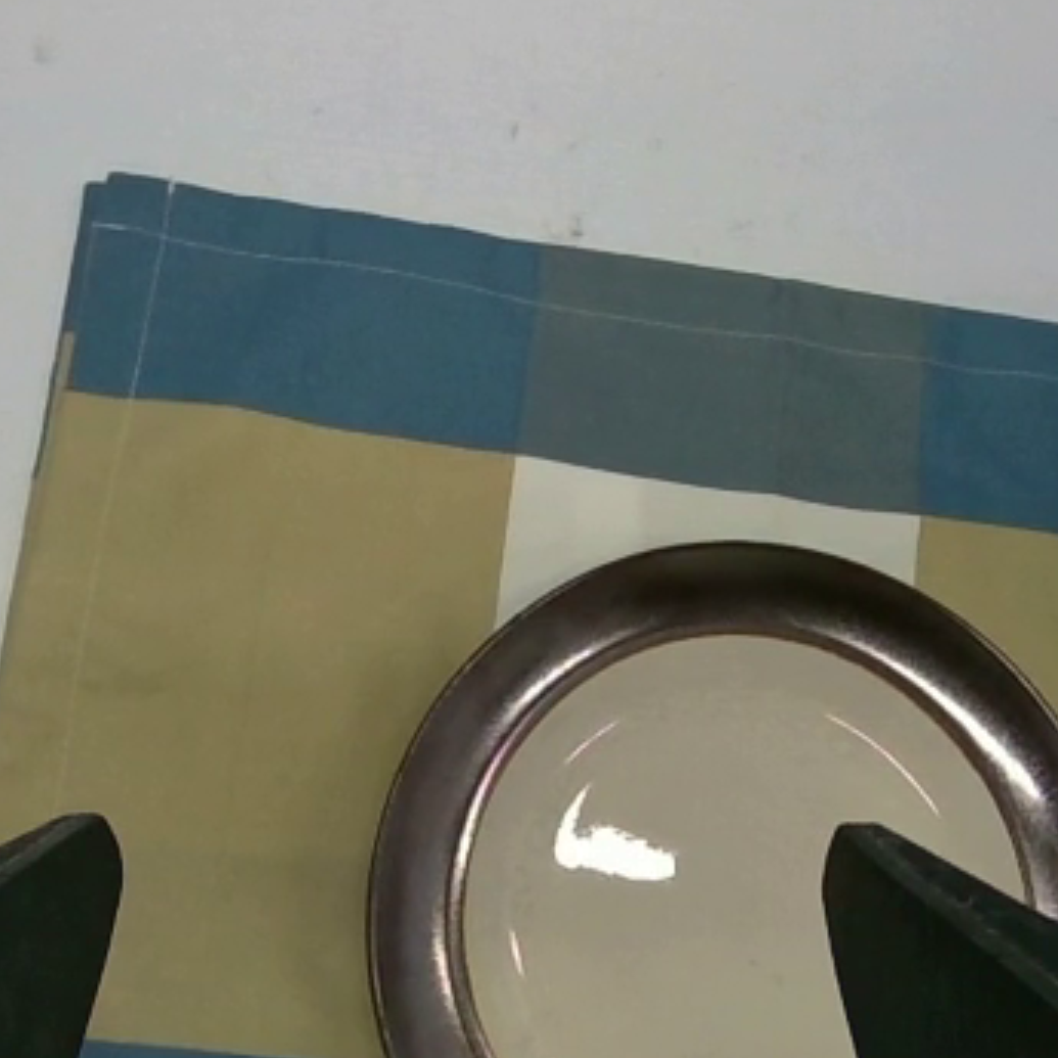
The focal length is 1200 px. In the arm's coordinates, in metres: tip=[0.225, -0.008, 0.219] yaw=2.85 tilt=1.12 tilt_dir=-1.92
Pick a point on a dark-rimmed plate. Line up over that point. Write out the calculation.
Dark-rimmed plate: pixel (743, 933)
Where the gripper would land: (406, 923)
Gap right in the picture ≈ 0.100 m
Gap up in the picture ≈ -0.001 m
Picture right, in the arm's axes = (cos(yaw), sin(yaw)) = (cos(2.85), sin(2.85)) = (-0.958, 0.287)
Picture up, in the arm's axes = (-sin(yaw), cos(yaw)) = (-0.287, -0.958)
Move = gap right * picture right + gap up * picture up = 0.100 * (-0.958, 0.287) + (-0.001) * (-0.287, -0.958) = (-0.096, 0.030) m
Goal = tip + move = (0.225, -0.008) + (-0.096, 0.030) = (0.129, 0.022) m
Distance to move = sqrt((-0.096)^2 + 0.030^2) = 0.101 m
Lined up to begin with (within 0.02 m)? 0.101 >= 0.02, so no
